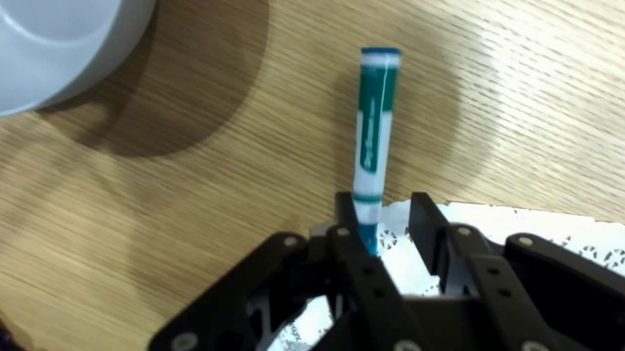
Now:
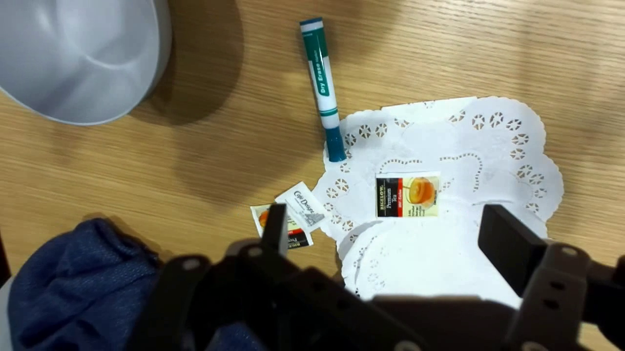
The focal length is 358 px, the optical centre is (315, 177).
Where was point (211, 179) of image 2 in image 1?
[151, 252]
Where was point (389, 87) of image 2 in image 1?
[466, 175]
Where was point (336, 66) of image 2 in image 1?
[396, 125]
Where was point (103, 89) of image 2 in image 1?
[11, 70]
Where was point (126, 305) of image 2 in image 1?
out of view
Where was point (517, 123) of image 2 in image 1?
out of view
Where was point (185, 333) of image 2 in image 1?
on the gripper
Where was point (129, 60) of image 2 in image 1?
[74, 38]
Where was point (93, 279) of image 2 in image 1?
out of view
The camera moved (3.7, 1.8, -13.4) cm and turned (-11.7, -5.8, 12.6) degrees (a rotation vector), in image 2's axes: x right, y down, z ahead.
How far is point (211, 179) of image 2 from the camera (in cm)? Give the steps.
In image 1: (151, 252)
Lens distortion: small
Corrected for the turn = (151, 252) rotated by (11.7, 5.8, -12.6) degrees = (208, 205)
Disparity in y = 205 - 179 = 26 px
Pixels from centre = 205 - 177 = 28 px
Depth = (focal length * move down - pixels from centre * move ahead) / disparity = (358 * 1.8 - 28 * (-13.4)) / 26 = (644.4 - (-375.2)) / 26 = 1019.6 / 26 = 39.2 cm
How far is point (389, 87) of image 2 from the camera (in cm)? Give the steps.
In image 1: (466, 175)
Lens distortion: small
Corrected for the turn = (466, 175) rotated by (11.7, 5.8, -12.6) degrees = (504, 59)
Disparity in x = 504 - 389 = 115 px
Pixels from centre = 504 - 315 = 189 px
Depth = (focal length * move right - pixels from centre * move ahead) / disparity = (358 * 3.7 - 189 * (-13.4)) / 115 = (1324.6 - (-2532.6)) / 115 = 3857.2 / 115 = 33.5 cm
